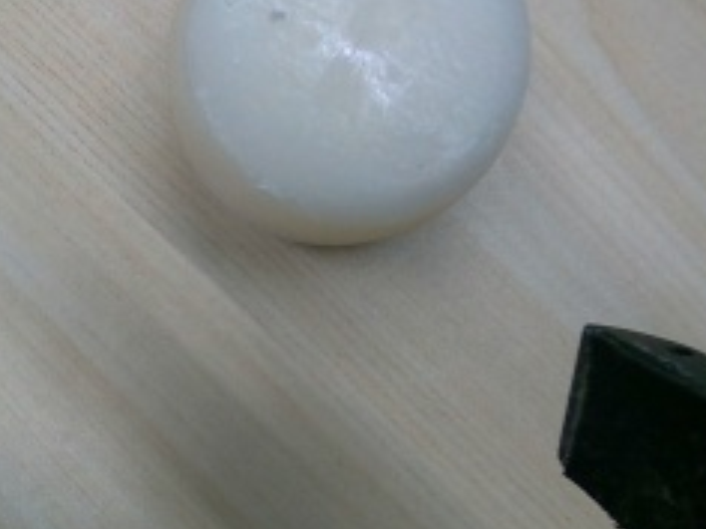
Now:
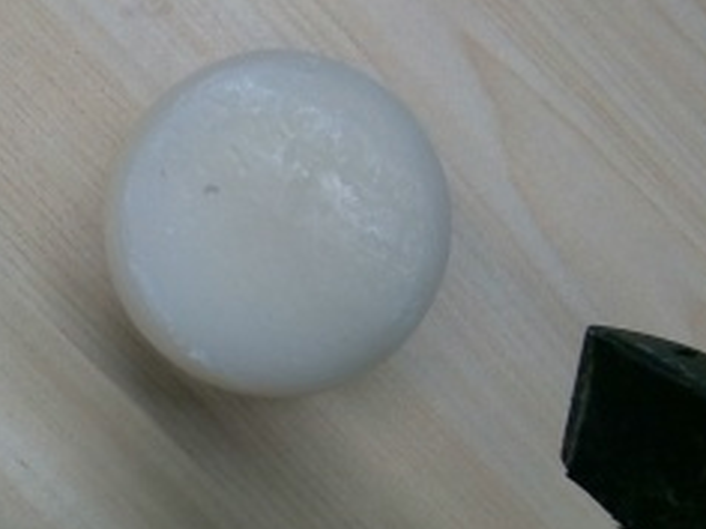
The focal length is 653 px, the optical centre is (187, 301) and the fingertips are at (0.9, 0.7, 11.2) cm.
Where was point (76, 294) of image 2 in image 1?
[140, 164]
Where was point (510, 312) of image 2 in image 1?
[592, 173]
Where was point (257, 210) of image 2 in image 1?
[324, 39]
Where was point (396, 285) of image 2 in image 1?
[471, 110]
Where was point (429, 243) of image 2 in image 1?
[503, 72]
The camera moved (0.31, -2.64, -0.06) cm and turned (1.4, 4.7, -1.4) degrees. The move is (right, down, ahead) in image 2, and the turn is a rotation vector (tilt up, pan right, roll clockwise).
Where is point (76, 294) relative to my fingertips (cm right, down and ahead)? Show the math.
Match in image 1: (140, 164)
Lens distortion: small
Without the rotation = (140, 164) rotated by (-1.4, -4.7, 1.4) degrees = (89, 178)
Disparity in y = 178 - 294 = -116 px
Pixels from centre = 178 - 301 = -123 px
Depth = (focal length * move down - pixels from centre * move ahead) / disparity = (653 * (-2.64) - (-123) * (-0.06)) / (-116) = (-1723.92 - 7.38) / (-116) = -1731.3 / (-116) = 14.9 cm
Right of the camera = (x - centre x) * depth / focal length = (76 - 187) * 14.9 / 653 = -2.5 cm
Down from the camera = (y - centre y) * depth / focal length = (294 - 301) * 14.9 / 653 = -0.2 cm
From the fingertips = (right, down, depth) - fingertips = (-2.5, -0.2, 14.9) - (0.9, 0.7, 11.2) = (-3.4, -0.9, 3.7) cm
If I closed now, would that point be between the fingertips? no
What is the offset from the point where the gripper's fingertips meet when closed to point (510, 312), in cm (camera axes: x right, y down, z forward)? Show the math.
Match in image 1: (592, 173)
Lens distortion: small
Without the rotation = (592, 173) rotated by (-1.4, -4.7, 1.4) degrees = (522, 204)
Disparity in y = 204 - 312 = -108 px
Pixels from centre = 204 - 301 = -97 px
Depth = (focal length * move down - pixels from centre * move ahead) / disparity = (653 * (-2.64) - (-97) * (-0.06)) / (-108) = (-1723.92 - 5.82) / (-108) = -1729.74 / (-108) = 16.0 cm
Right of the camera = (x - centre x) * depth / focal length = (510 - 187) * 16.0 / 653 = 7.9 cm
Down from the camera = (y - centre y) * depth / focal length = (312 - 301) * 16.0 / 653 = 0.3 cm
From the fingertips = (right, down, depth) - fingertips = (7.9, 0.3, 16.0) - (0.9, 0.7, 11.2) = (7.0, -0.4, 4.8) cm
If I closed now, would that point be between the fingertips? no
